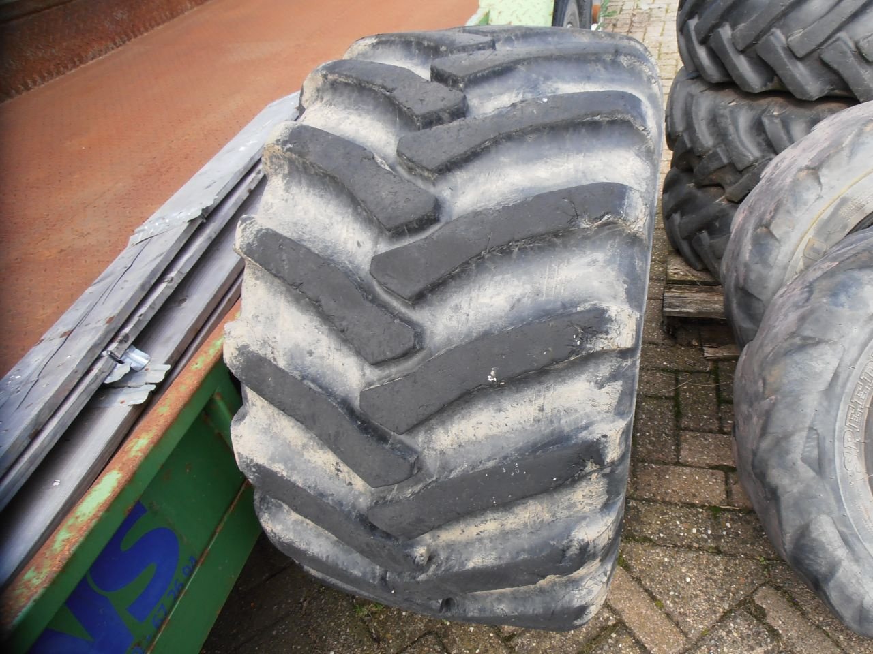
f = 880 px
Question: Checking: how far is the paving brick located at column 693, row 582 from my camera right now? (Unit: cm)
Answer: Approximately 156.4 cm

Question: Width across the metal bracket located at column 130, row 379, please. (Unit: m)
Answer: Approximately 0.083 m

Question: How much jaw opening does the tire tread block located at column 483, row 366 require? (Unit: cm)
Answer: Approximately 5.8 cm

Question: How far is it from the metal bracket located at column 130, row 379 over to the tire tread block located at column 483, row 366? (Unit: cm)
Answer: Approximately 48.2 cm

